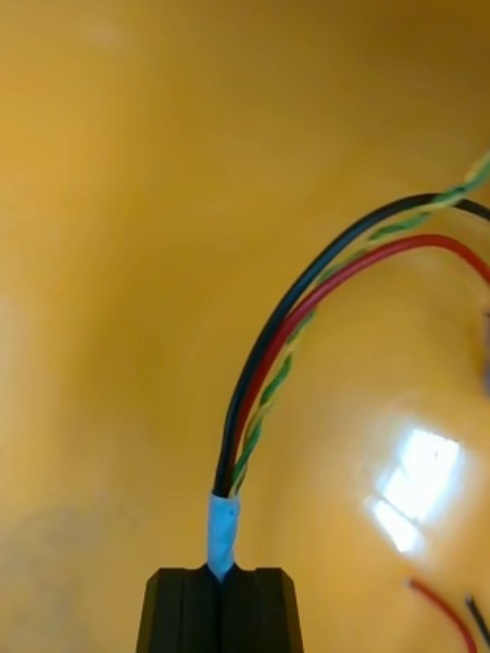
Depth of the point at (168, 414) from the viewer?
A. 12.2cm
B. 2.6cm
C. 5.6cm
A
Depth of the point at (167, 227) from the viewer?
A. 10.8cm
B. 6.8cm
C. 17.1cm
A
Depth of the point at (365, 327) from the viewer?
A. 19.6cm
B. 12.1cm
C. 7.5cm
B
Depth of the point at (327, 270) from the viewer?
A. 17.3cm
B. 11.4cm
B
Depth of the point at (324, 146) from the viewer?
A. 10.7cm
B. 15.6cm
A
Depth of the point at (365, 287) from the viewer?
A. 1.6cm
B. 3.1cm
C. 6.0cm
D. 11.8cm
D
